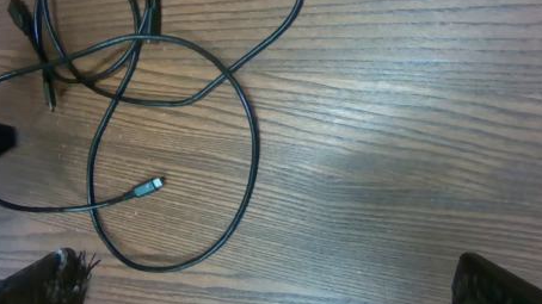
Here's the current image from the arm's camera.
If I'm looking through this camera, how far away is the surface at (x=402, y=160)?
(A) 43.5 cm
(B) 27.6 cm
(B) 27.6 cm
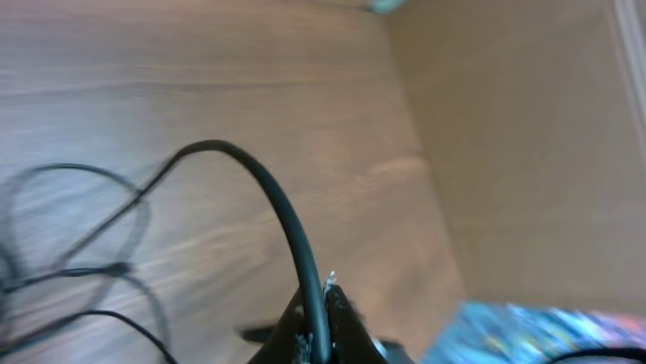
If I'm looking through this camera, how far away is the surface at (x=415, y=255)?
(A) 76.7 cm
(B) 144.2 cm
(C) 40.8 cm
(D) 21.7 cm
(A) 76.7 cm
